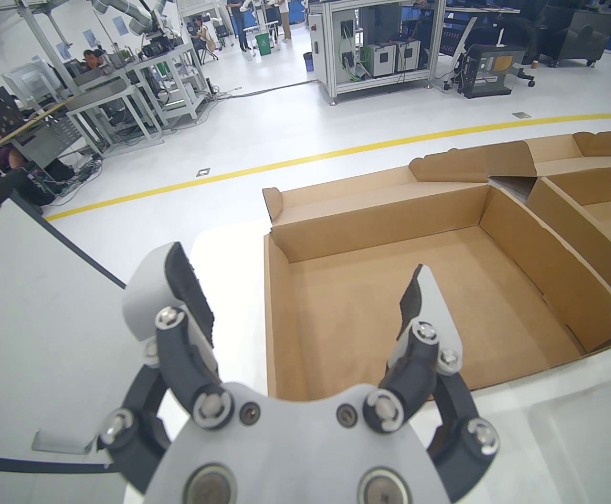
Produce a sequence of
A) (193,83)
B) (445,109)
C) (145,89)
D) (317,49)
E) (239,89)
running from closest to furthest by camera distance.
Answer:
(445,109) → (317,49) → (145,89) → (193,83) → (239,89)

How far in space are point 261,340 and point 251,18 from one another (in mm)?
7603

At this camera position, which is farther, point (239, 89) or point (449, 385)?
point (239, 89)

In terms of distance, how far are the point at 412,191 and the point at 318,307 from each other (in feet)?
0.778

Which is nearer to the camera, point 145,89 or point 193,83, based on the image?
point 145,89

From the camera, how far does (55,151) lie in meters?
2.542

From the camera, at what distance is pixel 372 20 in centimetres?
245.1

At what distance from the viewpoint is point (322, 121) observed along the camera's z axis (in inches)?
96.34

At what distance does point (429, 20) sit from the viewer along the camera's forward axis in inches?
87.33

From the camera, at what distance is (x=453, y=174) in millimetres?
367

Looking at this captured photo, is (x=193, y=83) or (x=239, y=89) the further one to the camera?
(x=239, y=89)

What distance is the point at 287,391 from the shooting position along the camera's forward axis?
19.3cm

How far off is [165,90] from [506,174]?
4.198 meters

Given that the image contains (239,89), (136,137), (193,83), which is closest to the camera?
(136,137)

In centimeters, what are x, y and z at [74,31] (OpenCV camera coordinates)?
(-372.9, -371.8, 321.0)

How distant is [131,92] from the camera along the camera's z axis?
2611 millimetres

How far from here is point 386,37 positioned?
8.653 ft

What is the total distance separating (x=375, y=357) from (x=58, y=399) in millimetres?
541

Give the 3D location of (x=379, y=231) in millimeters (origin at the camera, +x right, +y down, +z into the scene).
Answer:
(117, -33, 328)

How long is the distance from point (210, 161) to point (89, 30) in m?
4.216

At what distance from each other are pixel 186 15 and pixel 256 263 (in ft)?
21.598

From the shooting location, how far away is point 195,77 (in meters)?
3.571

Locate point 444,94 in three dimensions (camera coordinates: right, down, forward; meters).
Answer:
(1.645, -1.808, 2.439)
